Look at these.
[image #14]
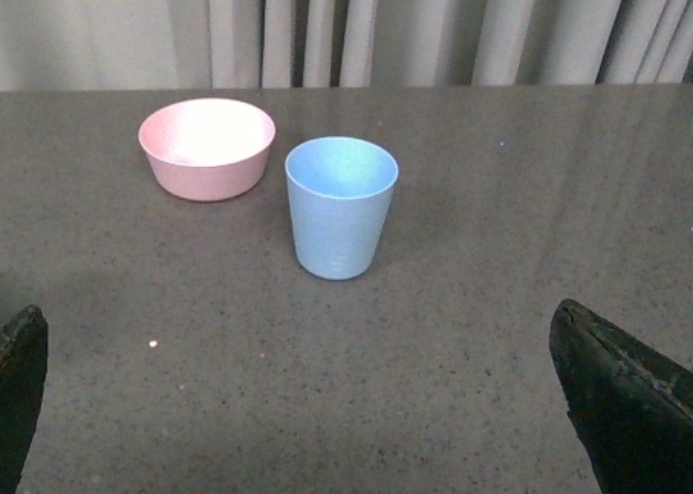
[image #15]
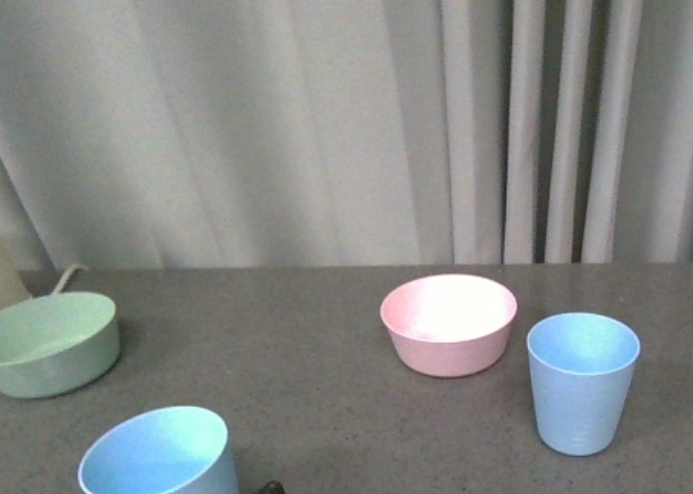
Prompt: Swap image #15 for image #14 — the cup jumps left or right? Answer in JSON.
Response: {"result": "left"}

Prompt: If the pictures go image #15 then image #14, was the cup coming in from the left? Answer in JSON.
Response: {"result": "no"}

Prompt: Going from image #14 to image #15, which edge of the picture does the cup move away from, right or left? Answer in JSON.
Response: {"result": "left"}

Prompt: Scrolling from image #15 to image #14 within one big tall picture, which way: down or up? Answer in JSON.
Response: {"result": "down"}

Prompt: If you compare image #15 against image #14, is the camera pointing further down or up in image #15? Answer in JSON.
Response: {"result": "up"}

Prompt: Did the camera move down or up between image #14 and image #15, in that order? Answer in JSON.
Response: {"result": "up"}

